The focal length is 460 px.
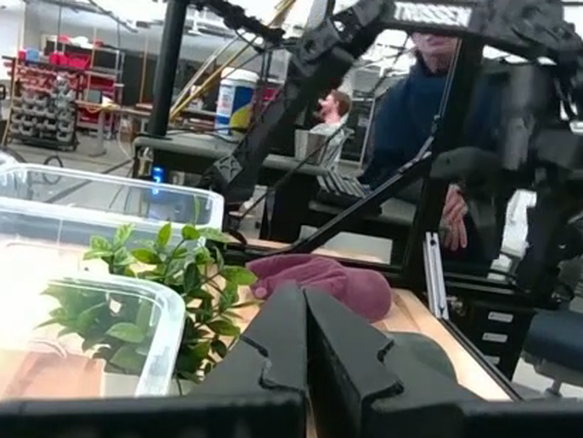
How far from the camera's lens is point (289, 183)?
3.891 ft

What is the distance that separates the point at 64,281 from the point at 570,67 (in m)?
0.483

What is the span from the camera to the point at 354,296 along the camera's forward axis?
2.227 feet

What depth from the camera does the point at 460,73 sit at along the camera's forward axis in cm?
77.6

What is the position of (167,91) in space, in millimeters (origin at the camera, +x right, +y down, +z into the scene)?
(-323, -331, 1177)

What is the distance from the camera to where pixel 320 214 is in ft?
3.897

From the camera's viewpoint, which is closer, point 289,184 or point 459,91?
point 459,91

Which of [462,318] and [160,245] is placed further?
[462,318]

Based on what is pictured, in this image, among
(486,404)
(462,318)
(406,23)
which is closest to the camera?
(486,404)

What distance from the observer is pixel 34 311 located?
0.868ft

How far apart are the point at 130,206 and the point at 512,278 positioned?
75.7 centimetres

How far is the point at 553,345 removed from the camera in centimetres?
160.3

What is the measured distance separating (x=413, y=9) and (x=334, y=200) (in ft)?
2.076

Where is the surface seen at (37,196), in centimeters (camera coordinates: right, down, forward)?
(-32.4, -2.9, 56.4)

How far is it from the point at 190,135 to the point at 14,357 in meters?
1.146

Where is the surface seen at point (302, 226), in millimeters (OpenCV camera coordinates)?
(25, 19, 1212)

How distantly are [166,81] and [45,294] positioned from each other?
3.307ft

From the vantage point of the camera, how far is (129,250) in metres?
0.361

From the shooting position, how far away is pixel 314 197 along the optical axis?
119.1cm

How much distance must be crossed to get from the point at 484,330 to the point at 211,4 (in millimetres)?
994

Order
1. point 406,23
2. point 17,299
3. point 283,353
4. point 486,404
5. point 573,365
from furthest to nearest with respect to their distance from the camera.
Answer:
point 573,365
point 406,23
point 17,299
point 283,353
point 486,404

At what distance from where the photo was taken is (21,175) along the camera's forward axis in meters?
0.536

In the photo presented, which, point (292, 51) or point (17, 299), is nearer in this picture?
point (17, 299)
